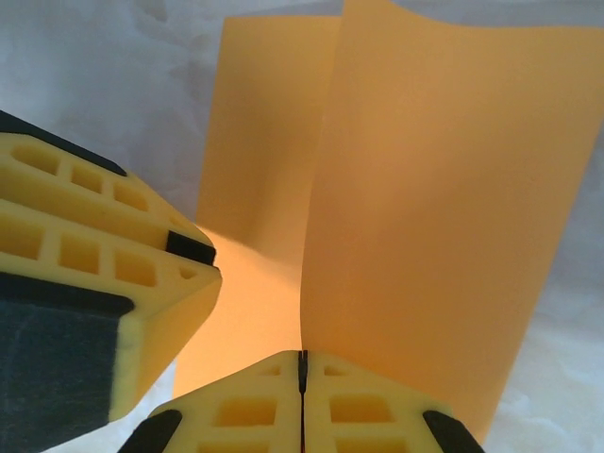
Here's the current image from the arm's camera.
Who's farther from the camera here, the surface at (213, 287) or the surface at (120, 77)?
Farther: the surface at (120, 77)

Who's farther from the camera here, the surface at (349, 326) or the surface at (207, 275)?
Farther: the surface at (349, 326)

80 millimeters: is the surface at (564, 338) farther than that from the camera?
Yes

